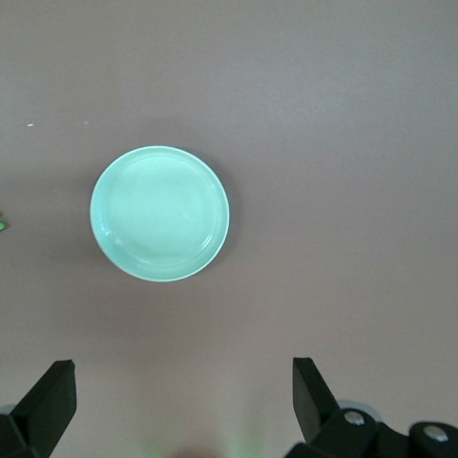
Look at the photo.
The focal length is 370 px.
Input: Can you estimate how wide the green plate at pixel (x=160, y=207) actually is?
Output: About 19.7 centimetres, judging by the image.
